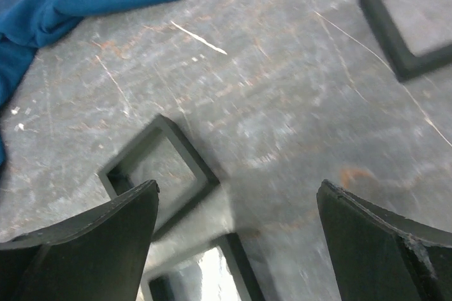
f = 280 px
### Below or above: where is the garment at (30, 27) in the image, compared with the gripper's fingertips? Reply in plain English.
In the image, the garment at (30, 27) is above the gripper's fingertips.

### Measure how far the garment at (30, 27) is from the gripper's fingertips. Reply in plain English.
The distance from the fingertips to the garment at (30, 27) is 0.321 meters.

